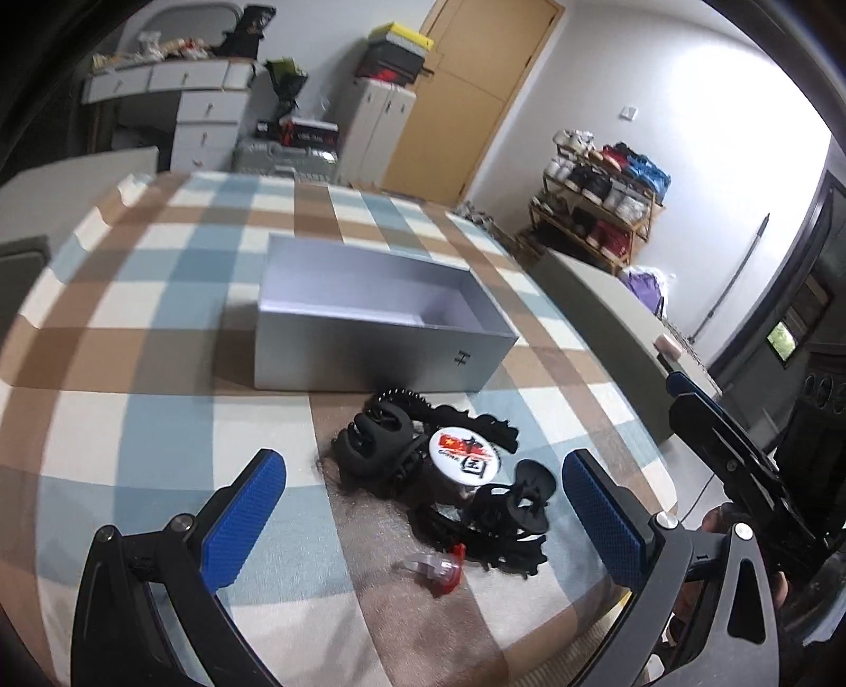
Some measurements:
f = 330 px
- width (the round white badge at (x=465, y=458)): 4.2 cm
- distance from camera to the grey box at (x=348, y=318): 17.6 cm
